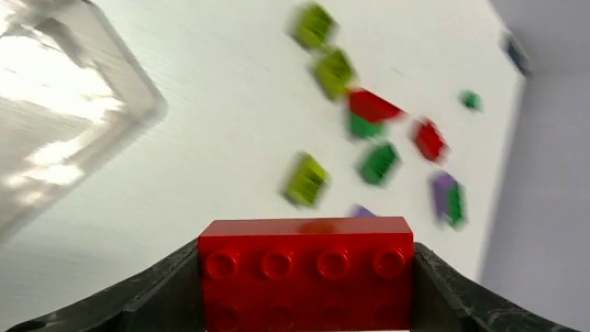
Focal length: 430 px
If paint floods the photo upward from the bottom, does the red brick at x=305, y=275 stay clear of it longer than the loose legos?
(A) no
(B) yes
(A) no
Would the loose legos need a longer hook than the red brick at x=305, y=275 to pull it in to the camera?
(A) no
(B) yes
(B) yes
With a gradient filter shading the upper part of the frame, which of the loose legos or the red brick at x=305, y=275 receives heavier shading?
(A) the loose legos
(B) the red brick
(A) the loose legos
